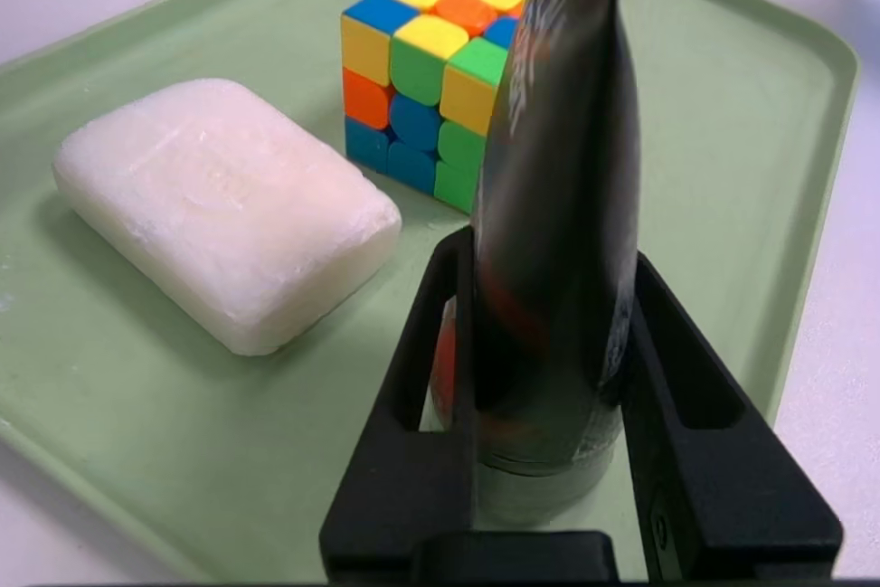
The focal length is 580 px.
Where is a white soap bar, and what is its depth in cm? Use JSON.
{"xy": [222, 204], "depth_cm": 15.4}
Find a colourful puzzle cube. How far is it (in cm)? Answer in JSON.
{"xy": [429, 69], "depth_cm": 16.9}
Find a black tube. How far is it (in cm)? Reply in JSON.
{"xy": [565, 124], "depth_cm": 7.6}
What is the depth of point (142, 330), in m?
0.157
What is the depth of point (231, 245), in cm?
14.8
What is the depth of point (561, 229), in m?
0.083
